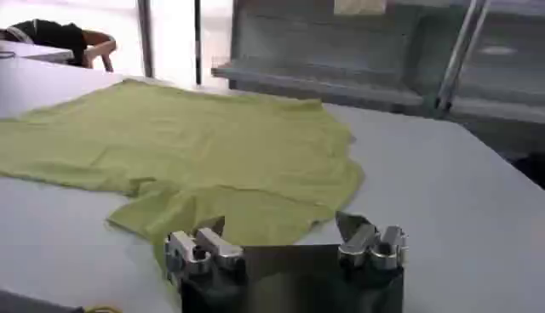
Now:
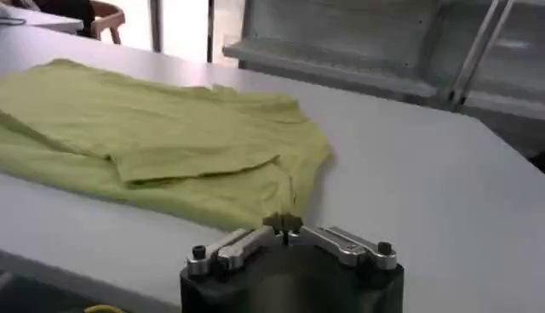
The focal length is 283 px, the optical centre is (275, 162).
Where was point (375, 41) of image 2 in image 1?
[361, 55]
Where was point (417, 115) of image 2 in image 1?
[402, 124]
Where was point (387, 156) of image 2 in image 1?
[371, 166]
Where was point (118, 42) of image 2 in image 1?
[110, 70]
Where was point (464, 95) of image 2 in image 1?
[449, 103]
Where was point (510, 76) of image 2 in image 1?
[494, 82]
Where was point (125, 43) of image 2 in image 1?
[117, 70]
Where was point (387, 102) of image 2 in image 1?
[372, 113]
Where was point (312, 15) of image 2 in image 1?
[298, 34]
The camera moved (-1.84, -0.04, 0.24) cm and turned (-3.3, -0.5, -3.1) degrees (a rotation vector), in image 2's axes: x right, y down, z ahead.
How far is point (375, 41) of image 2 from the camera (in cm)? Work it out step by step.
In image 1: (361, 55)
Lens distortion: small
With the camera's turn undone = (361, 55) rotated by (3.3, 0.5, 3.1) degrees = (372, 41)
Disparity in x = 372 − 375 = -3 px, too small to triangulate
Depth by eye ≈ 140.8 cm
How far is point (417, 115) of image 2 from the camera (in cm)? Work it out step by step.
In image 1: (402, 124)
Lens distortion: small
With the camera's turn undone = (402, 124) rotated by (3.3, 0.5, 3.1) degrees = (408, 114)
Disparity in x = 408 − 417 = -9 px, too small to triangulate
Depth by eye ≈ 59.3 cm
